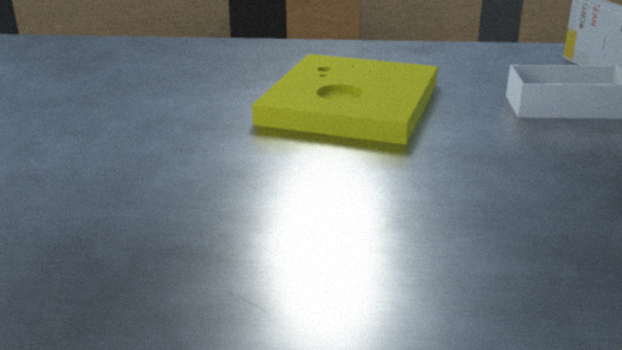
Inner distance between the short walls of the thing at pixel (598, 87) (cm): 9.9 cm
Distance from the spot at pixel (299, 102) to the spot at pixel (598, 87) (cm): 27.0 cm
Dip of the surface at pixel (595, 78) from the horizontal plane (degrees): 90 deg
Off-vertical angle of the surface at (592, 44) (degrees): 0 deg
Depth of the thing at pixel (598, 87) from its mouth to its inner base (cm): 3.1 cm
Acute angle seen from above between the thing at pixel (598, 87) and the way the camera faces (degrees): 87 deg
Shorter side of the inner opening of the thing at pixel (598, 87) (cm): 5.1 cm
